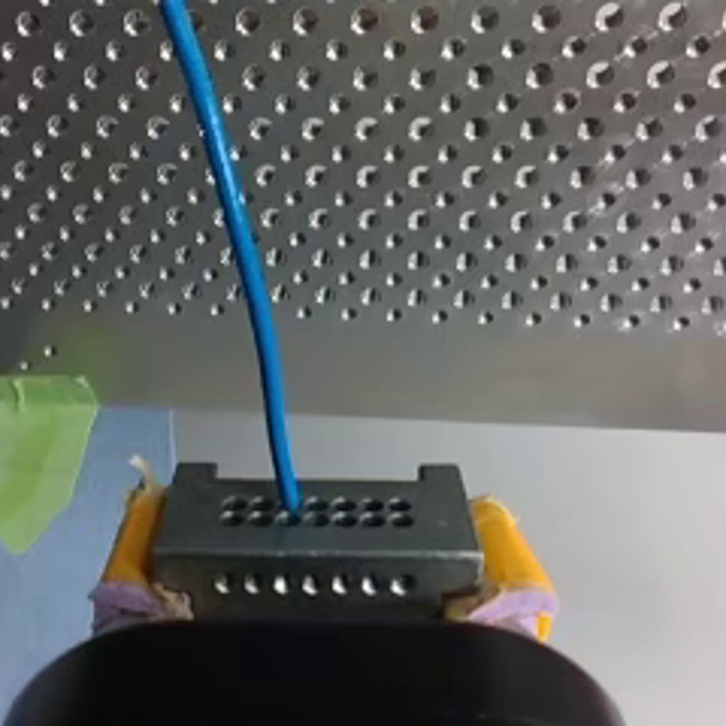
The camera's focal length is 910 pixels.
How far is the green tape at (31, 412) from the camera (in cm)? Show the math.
True size ~ 8.9 cm
Edge pixels: (14, 552), (30, 377)
Size in the image = sqrt((30 - 14)**2 + (552 - 377)**2) = 176 px
Depth = focal length * true size / size in the image = 910 * 8.9 / 176 = 46.0 cm
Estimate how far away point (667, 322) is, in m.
0.39
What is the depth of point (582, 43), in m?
0.31
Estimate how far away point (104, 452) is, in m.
0.63
